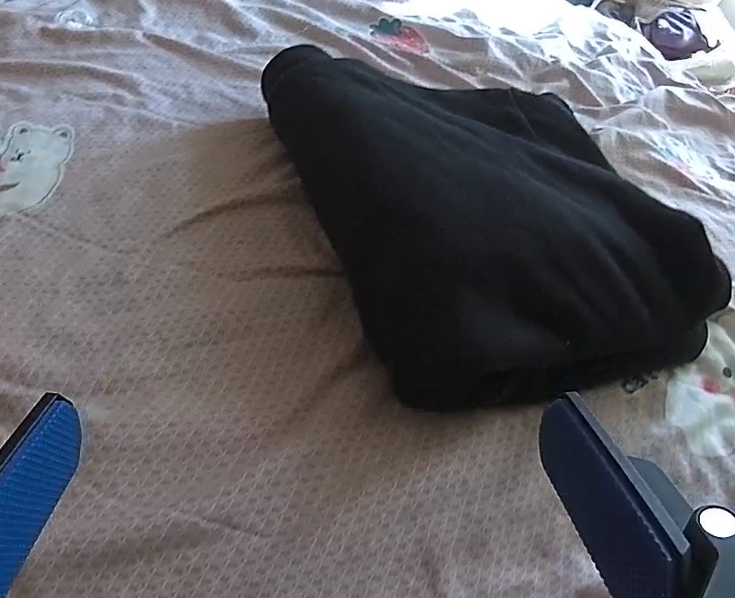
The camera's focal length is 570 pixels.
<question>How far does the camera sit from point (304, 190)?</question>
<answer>Close to 29.8 centimeters.</answer>
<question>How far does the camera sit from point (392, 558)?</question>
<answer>Close to 18.6 centimeters.</answer>
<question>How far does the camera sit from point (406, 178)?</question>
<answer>Close to 24.3 centimeters.</answer>
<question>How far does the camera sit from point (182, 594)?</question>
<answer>Close to 15.9 centimeters.</answer>
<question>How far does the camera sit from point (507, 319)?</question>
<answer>Close to 21.3 centimeters.</answer>
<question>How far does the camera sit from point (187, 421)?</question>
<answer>Close to 20.2 centimeters.</answer>
